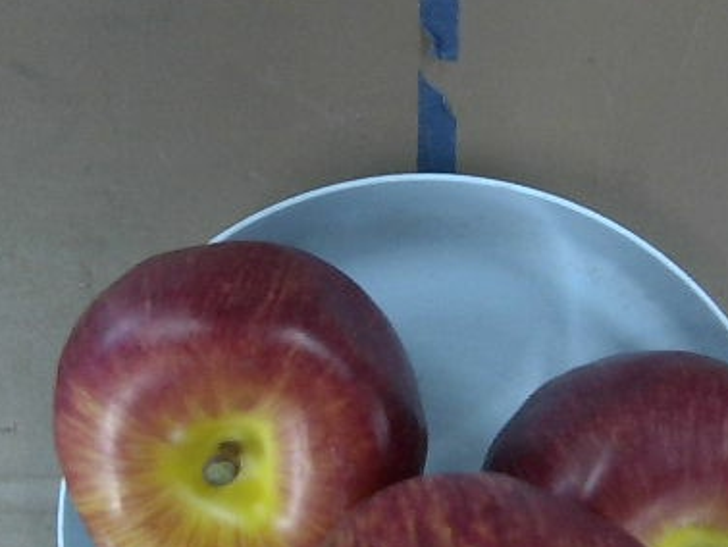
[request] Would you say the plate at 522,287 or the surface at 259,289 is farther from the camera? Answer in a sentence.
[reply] My answer is the plate at 522,287.
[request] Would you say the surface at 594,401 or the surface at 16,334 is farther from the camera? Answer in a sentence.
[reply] My answer is the surface at 16,334.
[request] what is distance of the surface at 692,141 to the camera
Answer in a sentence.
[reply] The depth is 22.6 cm.
